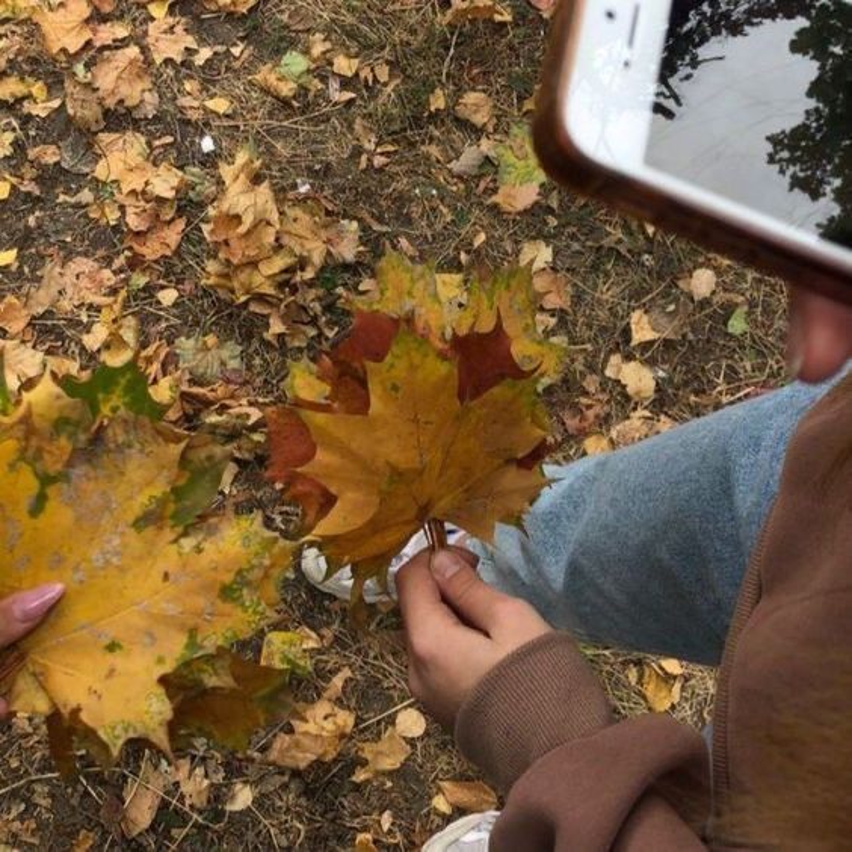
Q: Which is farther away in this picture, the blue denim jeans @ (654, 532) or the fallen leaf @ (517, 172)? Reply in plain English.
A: The fallen leaf sits farther back.
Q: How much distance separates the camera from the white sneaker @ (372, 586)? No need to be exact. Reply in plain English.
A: The depth is 1.6 meters.
